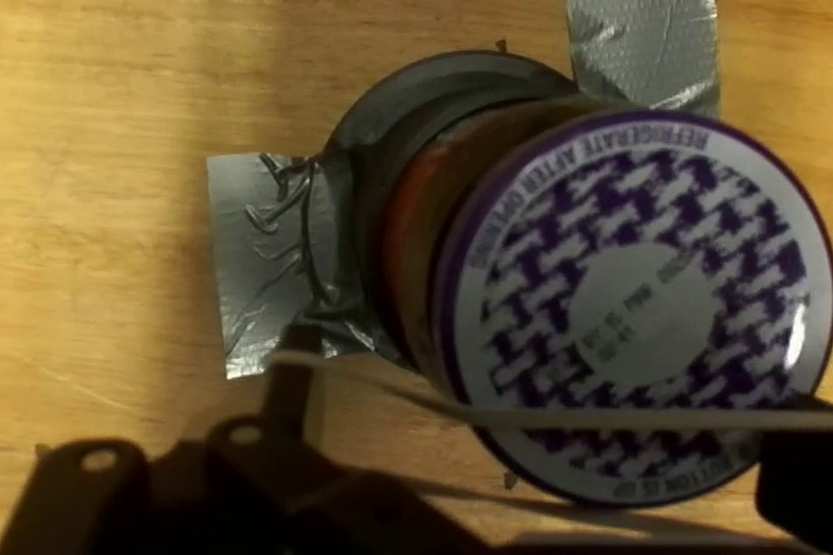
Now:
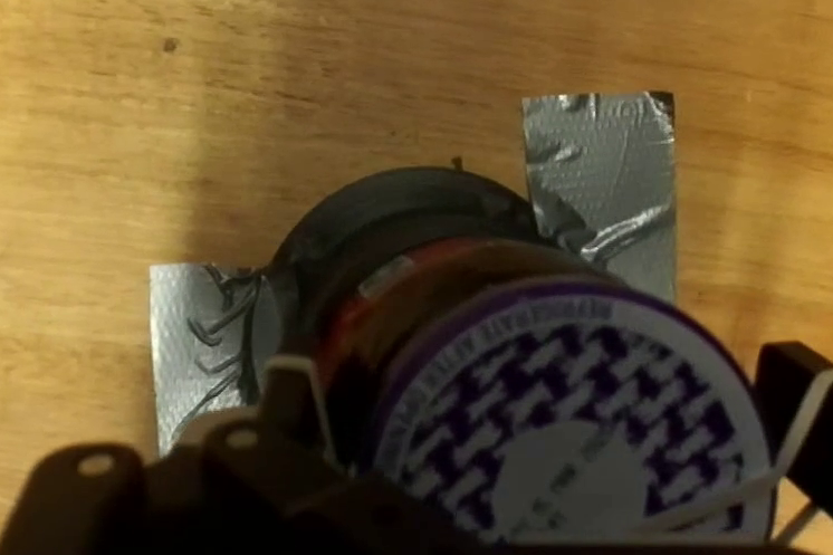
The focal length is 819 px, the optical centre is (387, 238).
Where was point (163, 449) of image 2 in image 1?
[227, 335]
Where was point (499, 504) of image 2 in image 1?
[576, 312]
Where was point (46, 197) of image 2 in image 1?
[103, 93]
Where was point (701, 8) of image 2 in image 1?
out of view
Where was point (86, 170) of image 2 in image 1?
[141, 65]
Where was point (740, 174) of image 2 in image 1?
[783, 48]
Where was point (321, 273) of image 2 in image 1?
[375, 152]
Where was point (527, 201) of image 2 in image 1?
[572, 81]
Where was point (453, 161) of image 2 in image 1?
[498, 44]
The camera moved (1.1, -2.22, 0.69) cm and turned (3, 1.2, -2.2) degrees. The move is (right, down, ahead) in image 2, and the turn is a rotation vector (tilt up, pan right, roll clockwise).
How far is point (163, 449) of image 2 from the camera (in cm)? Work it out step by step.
In image 1: (227, 335)
Lens distortion: small
With the camera's turn undone = (227, 335) rotated by (-3, -1.2, 2.2) degrees = (203, 373)
Disparity in y = 373 - 449 = -76 px
Pixels from centre = 373 - 238 = 135 px
Depth = (focal length * move down - pixels from centre * move ahead) / disparity = (819 * (-2.22) - 135 * 0.69) / (-76) = (-1818.18 - 93.15) / (-76) = -1911.33 / (-76) = 25.1 cm
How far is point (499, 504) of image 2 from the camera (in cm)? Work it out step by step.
In image 1: (576, 312)
Lens distortion: small
With the camera's turn undone = (576, 312) rotated by (-3, -1.2, 2.2) degrees = (555, 362)
Disparity in y = 362 - 504 = -142 px
Pixels from centre = 362 - 238 = 124 px
Depth = (focal length * move down - pixels from centre * move ahead) / disparity = (819 * (-2.22) - 124 * 0.69) / (-142) = (-1818.18 - 85.56) / (-142) = -1903.74 / (-142) = 13.4 cm
